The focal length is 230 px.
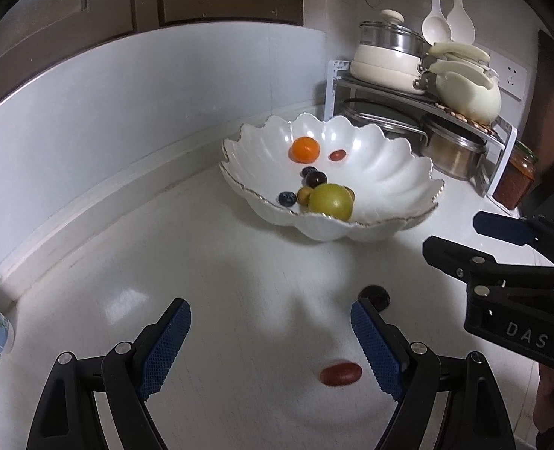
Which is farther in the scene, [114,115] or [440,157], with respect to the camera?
[440,157]

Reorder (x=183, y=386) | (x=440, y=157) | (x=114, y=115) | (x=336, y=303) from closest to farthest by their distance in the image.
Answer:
(x=183, y=386) < (x=336, y=303) < (x=114, y=115) < (x=440, y=157)

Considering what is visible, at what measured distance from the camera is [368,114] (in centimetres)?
38.9

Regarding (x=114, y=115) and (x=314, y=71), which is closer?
(x=114, y=115)

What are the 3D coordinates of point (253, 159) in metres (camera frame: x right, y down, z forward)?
(-0.033, -0.093, 0.320)

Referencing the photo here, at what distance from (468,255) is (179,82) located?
370 millimetres

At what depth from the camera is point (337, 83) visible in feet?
1.311

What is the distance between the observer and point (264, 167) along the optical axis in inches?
12.93

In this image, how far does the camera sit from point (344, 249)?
241 millimetres

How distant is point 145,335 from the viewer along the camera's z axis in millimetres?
71

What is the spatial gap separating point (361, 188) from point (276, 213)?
0.171 metres

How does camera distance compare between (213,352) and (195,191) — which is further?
(195,191)

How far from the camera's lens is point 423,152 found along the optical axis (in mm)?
410

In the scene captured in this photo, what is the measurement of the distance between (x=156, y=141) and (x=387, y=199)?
338 millimetres

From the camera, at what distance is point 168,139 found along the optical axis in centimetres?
30.5

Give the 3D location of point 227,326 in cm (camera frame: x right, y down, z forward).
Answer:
(-4.2, 8.6, 18.0)

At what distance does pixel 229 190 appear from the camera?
1.055 feet

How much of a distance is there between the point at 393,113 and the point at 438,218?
370 mm

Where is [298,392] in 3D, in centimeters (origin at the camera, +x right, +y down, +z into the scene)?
(1.7, 12.4, 13.9)

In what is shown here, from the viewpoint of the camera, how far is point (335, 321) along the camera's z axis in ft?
0.599

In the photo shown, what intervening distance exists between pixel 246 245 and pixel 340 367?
156 mm

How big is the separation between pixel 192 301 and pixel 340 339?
136mm

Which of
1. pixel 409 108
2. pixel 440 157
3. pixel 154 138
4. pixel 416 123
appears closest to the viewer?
pixel 154 138
